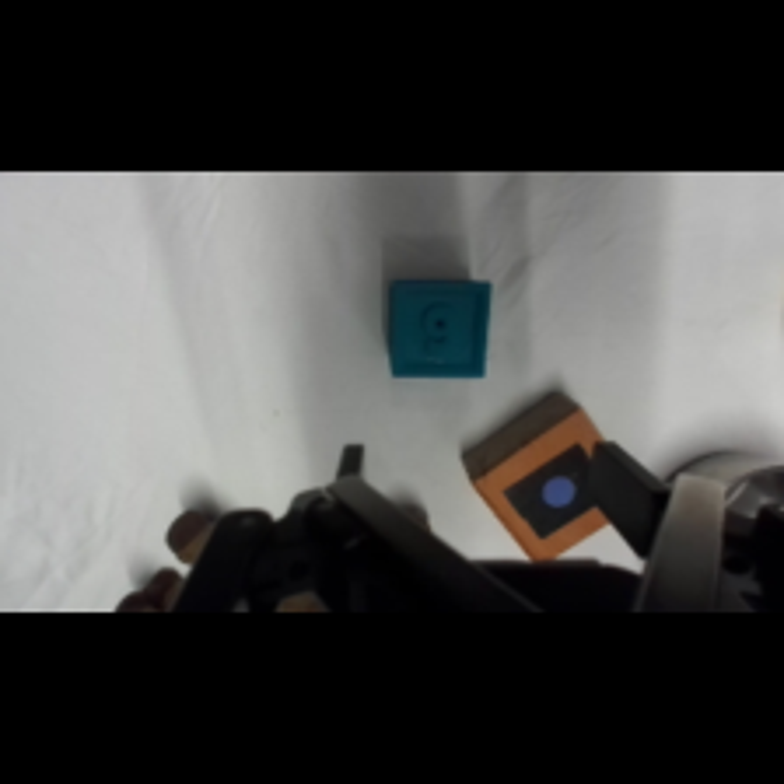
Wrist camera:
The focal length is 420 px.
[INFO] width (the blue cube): 57mm
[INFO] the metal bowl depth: 322mm
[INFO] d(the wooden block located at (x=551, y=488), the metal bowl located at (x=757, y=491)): 175mm
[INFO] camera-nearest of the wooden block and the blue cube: the blue cube
